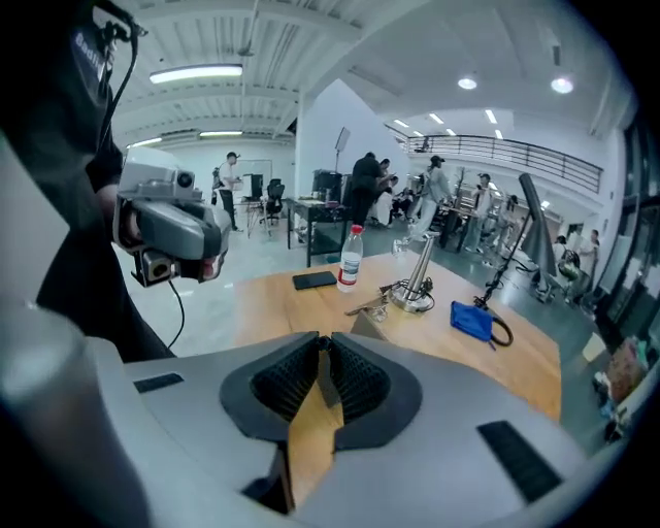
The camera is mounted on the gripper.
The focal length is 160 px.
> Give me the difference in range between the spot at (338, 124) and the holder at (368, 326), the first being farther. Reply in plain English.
Depth difference is 2.21 meters.
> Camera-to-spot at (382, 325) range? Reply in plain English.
0.41 meters or so.
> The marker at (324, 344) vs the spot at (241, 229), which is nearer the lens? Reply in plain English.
The marker at (324, 344), by the look of it.
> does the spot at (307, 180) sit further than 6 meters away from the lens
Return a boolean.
False
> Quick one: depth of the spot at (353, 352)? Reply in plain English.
The spot at (353, 352) sits about 0.08 meters away.
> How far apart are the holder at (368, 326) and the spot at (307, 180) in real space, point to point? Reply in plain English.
approx 3.11 meters
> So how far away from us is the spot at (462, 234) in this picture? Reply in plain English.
Somewhere near 2.47 meters.
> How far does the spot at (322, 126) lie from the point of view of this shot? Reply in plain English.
2.36 meters from the camera.
